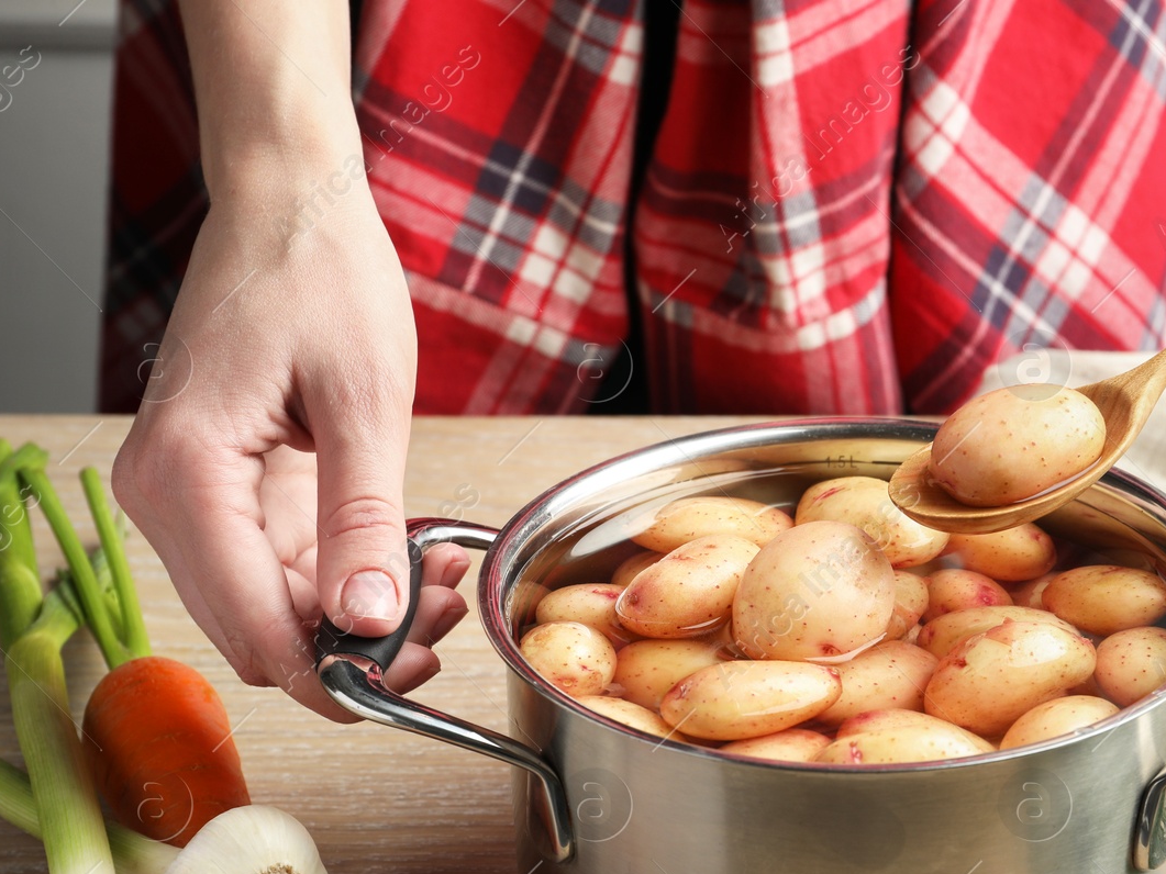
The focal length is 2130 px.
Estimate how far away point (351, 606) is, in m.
0.588
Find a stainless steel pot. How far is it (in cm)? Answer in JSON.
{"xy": [873, 851], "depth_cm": 54.8}
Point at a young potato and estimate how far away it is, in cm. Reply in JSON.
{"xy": [750, 697], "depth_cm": 58.8}
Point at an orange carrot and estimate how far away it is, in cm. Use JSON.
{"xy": [162, 749], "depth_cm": 68.2}
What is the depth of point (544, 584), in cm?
65.4
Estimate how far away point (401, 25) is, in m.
0.877
